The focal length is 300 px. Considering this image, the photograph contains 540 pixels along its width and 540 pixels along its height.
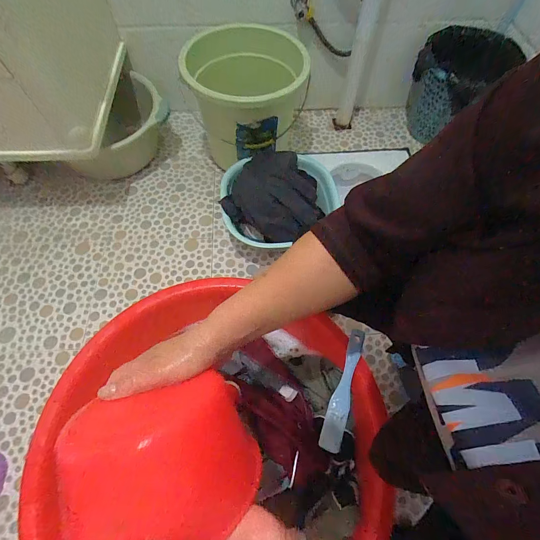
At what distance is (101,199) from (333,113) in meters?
0.820

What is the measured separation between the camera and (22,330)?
709 mm

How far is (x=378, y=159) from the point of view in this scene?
1007 millimetres

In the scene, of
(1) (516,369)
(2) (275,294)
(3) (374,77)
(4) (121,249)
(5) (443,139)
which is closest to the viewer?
(1) (516,369)

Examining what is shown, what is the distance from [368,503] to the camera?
44.5 cm

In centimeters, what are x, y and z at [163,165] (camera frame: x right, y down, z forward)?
(-34.4, -33.9, 95.6)

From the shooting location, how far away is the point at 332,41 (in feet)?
3.265

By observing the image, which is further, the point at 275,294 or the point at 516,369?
the point at 275,294

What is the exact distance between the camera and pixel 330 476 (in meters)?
0.481

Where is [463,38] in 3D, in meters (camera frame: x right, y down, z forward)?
(0.560, -0.670, 0.855)

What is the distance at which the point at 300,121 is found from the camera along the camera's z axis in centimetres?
105.1

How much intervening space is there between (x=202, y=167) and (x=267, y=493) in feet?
2.870

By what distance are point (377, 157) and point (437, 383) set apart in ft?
3.091

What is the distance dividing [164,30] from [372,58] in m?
0.679

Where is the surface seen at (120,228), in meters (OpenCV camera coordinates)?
(-0.431, -0.120, 0.853)

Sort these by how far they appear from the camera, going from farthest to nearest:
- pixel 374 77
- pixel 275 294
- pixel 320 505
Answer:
pixel 374 77 → pixel 320 505 → pixel 275 294

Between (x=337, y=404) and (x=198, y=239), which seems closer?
(x=337, y=404)

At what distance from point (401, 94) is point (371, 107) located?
199 millimetres

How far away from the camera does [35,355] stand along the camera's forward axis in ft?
2.251

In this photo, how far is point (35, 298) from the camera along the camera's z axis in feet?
2.453

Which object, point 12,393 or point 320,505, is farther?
point 12,393

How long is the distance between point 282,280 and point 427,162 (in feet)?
0.544

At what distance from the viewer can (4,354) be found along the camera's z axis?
0.683 metres
